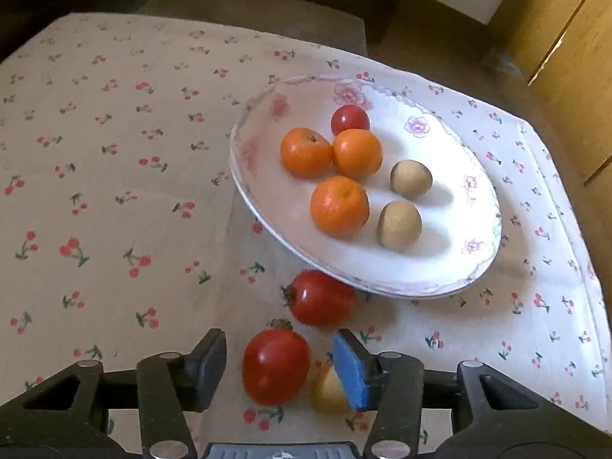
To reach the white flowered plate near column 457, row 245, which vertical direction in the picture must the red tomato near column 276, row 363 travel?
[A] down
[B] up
B
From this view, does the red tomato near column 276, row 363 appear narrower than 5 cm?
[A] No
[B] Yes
B
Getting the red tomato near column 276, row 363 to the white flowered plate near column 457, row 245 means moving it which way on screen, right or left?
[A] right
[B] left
A
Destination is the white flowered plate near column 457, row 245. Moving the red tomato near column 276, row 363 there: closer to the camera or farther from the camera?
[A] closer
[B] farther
B
